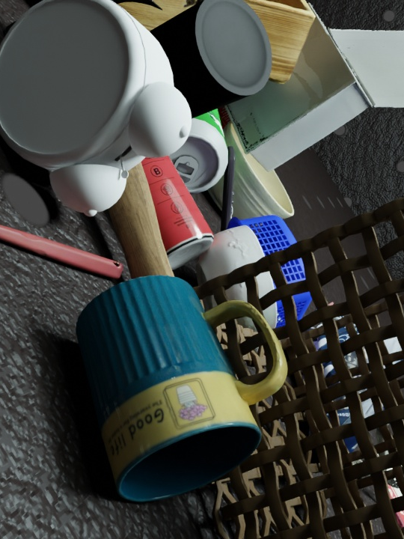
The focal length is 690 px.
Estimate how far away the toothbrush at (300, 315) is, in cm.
77.6
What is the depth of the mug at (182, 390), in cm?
40.3
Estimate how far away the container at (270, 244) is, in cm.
71.6
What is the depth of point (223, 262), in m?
0.610
